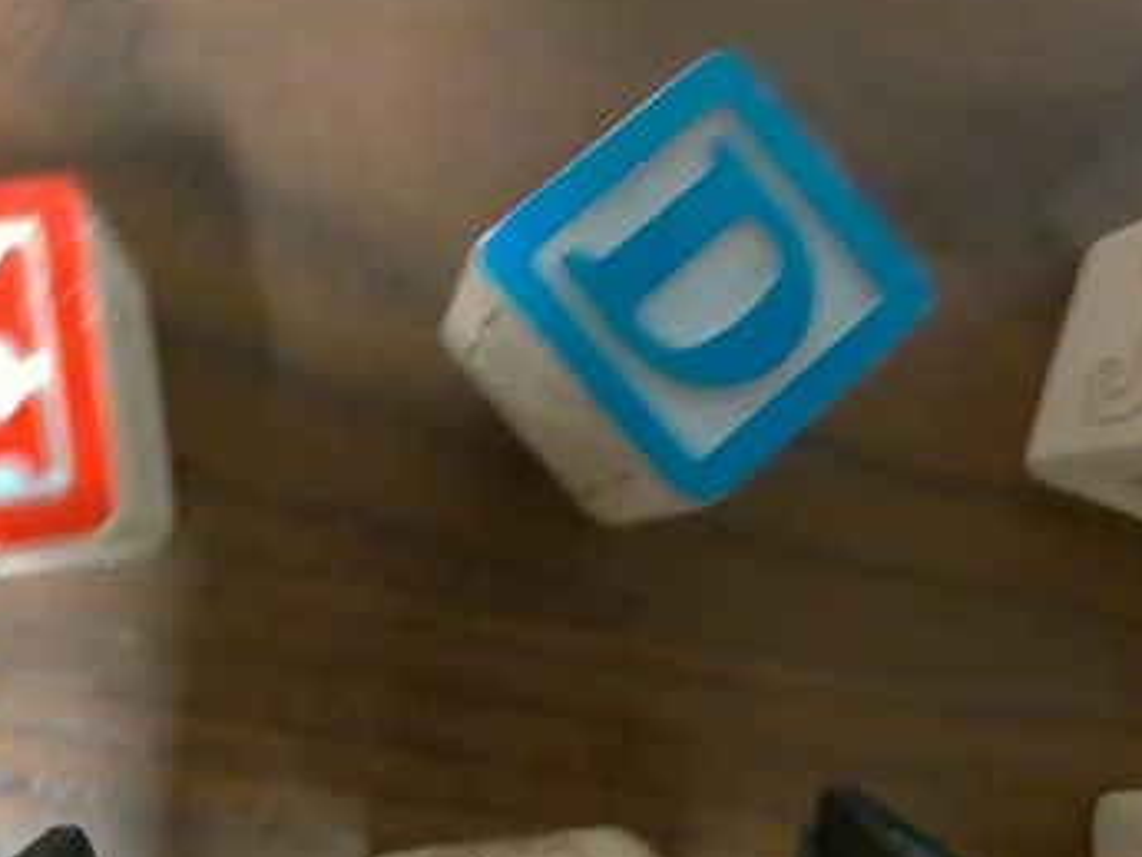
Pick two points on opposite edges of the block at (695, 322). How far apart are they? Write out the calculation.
Real span ~ 3.0 cm
Opposite edges: (566, 170), (791, 435)
Span in pixels = sqrt((791 - 566)**2 + (435 - 170)**2) = 348 px
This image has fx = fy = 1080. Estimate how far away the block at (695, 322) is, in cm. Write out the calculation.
Distance from the camera = focal length * real span / span in pixels = 1080 * 3.0 / 348 = 9.3 cm
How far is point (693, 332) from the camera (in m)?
0.091
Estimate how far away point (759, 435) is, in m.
0.091
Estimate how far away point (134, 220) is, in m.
0.118
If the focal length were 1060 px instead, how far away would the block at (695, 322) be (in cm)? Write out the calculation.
Distance from the camera = focal length * real span / span in pixels = 1060 * 3.0 / 348 = 9.1 cm
